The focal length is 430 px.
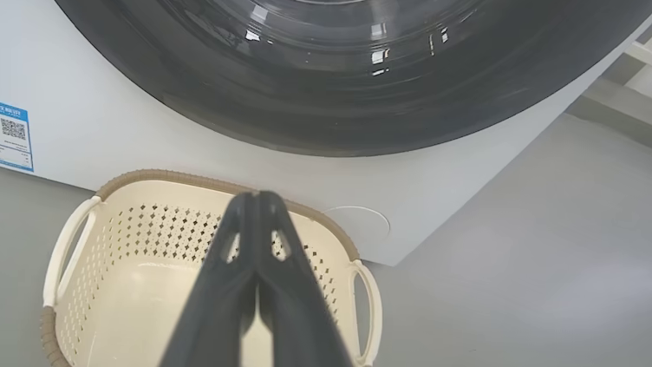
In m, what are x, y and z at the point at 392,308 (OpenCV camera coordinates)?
(0.090, 0.170, 0.632)

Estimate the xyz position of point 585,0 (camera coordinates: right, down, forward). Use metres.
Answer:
(0.182, -0.128, 0.303)

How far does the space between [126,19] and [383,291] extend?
1.639ft

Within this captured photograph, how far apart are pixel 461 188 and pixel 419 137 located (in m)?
0.151

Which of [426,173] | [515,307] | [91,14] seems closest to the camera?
[91,14]

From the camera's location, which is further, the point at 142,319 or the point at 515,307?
the point at 515,307

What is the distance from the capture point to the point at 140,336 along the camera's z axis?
45.7 cm

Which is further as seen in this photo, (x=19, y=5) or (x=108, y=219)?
(x=108, y=219)

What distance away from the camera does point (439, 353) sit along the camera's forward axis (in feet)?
2.033

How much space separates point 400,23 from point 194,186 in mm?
263

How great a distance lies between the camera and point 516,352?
0.685 metres

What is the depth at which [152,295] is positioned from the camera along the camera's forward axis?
19.25 inches

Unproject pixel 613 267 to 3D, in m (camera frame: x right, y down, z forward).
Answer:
(0.573, 0.165, 0.946)

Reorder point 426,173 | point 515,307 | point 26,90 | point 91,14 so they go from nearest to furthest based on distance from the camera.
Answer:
point 91,14, point 26,90, point 426,173, point 515,307

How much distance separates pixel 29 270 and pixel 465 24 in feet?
1.636

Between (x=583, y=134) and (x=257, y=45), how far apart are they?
1276 millimetres

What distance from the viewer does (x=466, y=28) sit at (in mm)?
342

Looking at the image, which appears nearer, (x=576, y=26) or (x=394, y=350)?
(x=576, y=26)

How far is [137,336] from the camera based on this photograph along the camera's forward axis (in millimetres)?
456

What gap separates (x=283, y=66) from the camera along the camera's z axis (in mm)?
355

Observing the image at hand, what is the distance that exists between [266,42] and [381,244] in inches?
13.63

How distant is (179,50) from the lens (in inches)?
12.74

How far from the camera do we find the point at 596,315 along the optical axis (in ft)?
2.707
